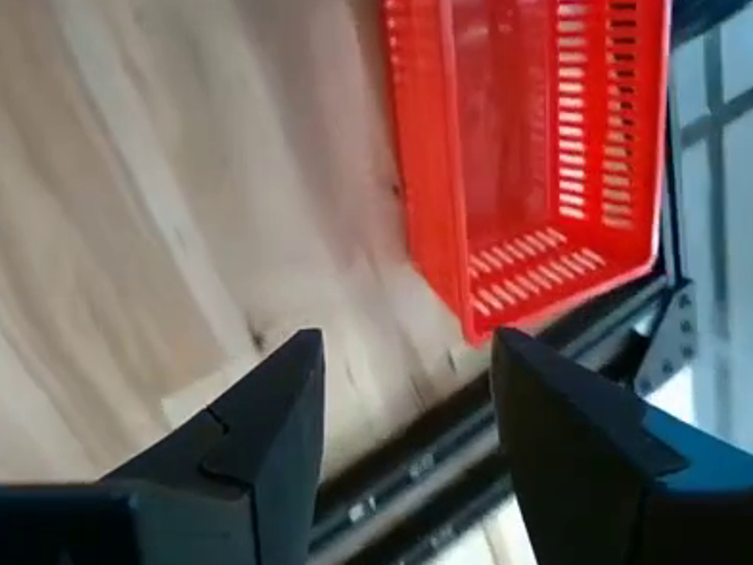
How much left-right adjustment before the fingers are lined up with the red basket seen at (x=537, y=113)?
82 mm to the right
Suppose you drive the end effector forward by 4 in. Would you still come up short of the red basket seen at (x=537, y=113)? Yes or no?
Yes
